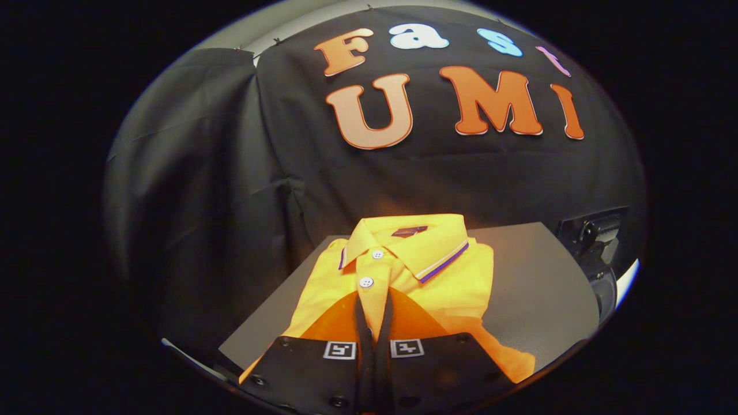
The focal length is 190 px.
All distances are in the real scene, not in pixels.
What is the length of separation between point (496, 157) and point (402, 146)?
34.6cm

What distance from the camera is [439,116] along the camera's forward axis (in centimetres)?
52.3

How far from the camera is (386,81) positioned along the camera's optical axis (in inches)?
19.90

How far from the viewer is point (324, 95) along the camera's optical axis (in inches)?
22.97

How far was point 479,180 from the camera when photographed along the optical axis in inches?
22.93

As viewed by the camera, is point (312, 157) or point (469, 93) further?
point (312, 157)

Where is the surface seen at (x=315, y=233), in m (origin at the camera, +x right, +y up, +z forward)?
(-0.284, -0.127, 0.855)

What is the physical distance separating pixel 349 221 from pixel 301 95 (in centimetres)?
67.7

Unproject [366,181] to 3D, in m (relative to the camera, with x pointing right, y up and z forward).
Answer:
(-0.028, 0.127, 0.709)

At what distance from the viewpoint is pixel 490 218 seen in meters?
0.630

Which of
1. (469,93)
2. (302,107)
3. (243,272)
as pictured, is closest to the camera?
(469,93)

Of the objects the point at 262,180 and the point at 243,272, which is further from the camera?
the point at 262,180

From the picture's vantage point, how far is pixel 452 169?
59.6 centimetres

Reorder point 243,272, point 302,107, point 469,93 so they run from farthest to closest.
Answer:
1. point 302,107
2. point 243,272
3. point 469,93

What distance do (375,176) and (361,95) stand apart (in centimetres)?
36.6

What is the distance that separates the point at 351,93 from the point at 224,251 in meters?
0.811

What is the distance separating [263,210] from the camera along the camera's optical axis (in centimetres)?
64.8

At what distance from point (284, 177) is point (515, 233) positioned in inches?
32.23

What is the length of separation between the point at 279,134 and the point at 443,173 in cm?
67.9

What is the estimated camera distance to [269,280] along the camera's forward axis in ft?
2.097

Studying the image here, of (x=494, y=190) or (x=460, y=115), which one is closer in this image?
(x=460, y=115)

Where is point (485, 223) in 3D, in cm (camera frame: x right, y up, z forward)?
(44.6, -6.1, 64.6)

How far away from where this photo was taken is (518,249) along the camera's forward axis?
0.692 ft
